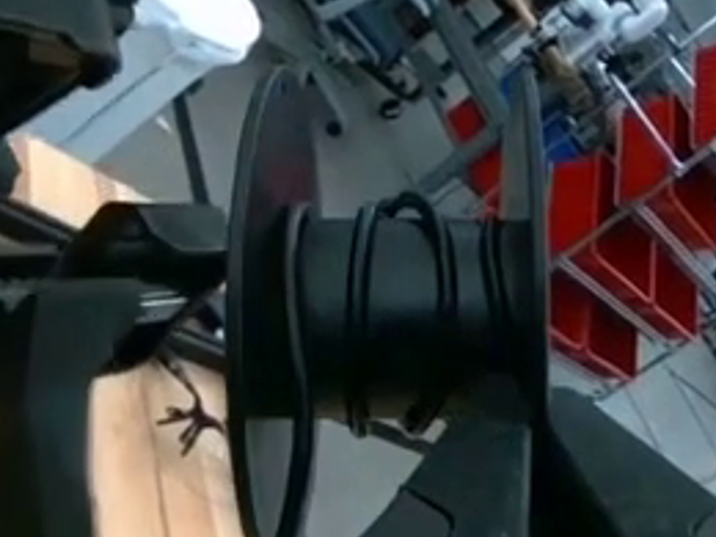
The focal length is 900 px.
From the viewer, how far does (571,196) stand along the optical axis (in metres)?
3.444

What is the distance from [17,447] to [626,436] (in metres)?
0.127

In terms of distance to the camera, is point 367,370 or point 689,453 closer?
point 367,370

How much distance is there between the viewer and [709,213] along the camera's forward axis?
3343 mm

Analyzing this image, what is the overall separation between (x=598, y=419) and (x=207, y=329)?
0.694 metres

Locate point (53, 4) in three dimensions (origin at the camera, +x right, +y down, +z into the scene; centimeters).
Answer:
(-5.0, -4.4, 15.4)

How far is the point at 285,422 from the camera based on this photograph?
0.410 feet

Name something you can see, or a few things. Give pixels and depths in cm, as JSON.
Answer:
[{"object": "small black disc-shaped spool", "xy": [386, 318], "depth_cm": 12.2}]

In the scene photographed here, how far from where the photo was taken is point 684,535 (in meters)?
0.065

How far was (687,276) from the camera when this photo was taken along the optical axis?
3572 mm

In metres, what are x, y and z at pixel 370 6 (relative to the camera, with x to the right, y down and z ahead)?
(0.061, -1.069, 3.645)

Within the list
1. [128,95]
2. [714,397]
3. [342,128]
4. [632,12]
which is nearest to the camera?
[128,95]

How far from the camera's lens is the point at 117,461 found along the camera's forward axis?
60.8cm

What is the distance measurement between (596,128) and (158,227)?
11.274ft

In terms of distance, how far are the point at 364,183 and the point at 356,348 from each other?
362.8 centimetres

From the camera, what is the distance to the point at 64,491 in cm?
17.1

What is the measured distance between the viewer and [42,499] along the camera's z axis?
168mm

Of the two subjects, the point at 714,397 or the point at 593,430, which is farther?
the point at 714,397
